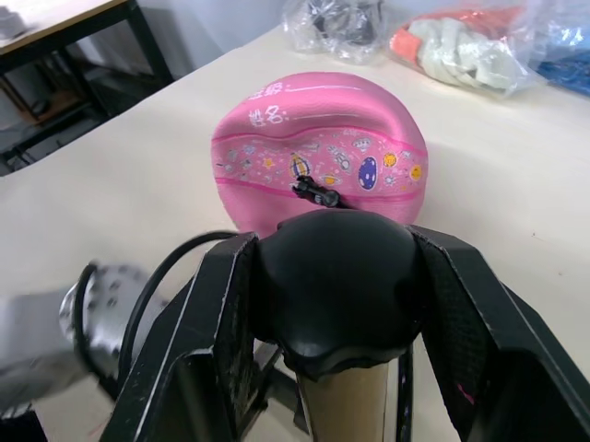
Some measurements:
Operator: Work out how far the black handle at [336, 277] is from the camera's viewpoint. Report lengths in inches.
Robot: approximately 3.0 in
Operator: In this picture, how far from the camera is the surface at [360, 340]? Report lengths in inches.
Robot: approximately 2.8 in
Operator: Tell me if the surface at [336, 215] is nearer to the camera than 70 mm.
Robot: no
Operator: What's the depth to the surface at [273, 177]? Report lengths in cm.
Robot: approximately 29.7 cm
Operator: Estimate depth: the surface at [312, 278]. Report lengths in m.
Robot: approximately 0.076 m
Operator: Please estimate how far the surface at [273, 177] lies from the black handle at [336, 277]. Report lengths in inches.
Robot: approximately 9.0 in
